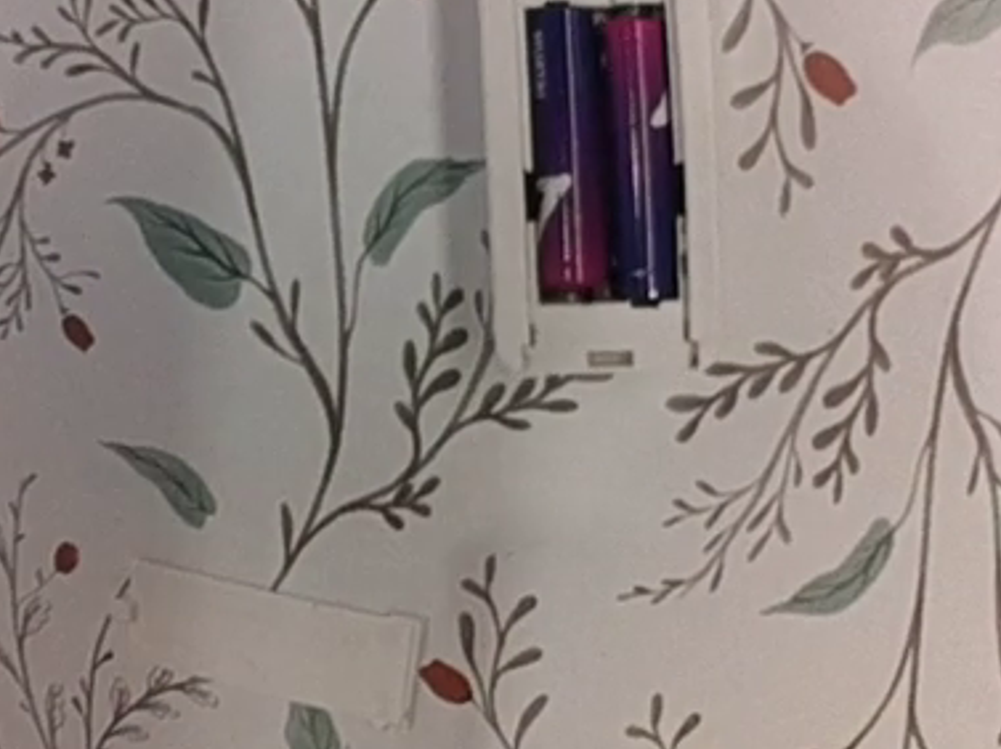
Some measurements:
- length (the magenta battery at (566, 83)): 44 mm
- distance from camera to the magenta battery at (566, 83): 131 mm
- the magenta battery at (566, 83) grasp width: 11 mm
